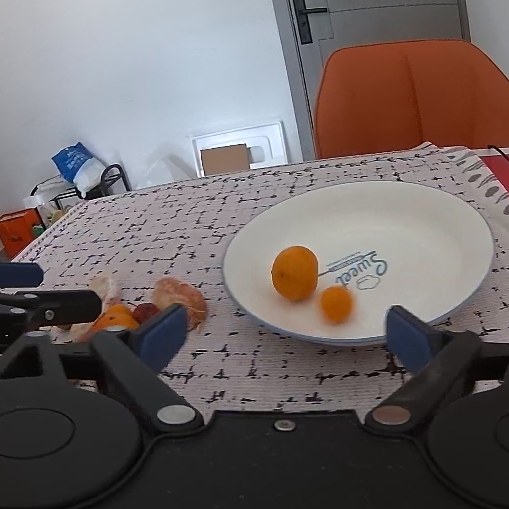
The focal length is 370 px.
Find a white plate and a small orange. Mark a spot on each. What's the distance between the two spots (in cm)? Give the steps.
White plate: at (412, 246), depth ≈ 29.6 cm
Small orange: at (294, 268), depth ≈ 26.2 cm
Gap in the image plane ≈ 10.1 cm
Depth gap = 29.6 - 26.2 = 3.4 cm
Straight-line distance = √(gap in the image plane² + depth gap²) = √(10.1² + 3.4²) = 10.7 cm
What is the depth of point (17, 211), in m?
2.113
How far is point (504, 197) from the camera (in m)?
0.323
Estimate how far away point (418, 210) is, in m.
0.313
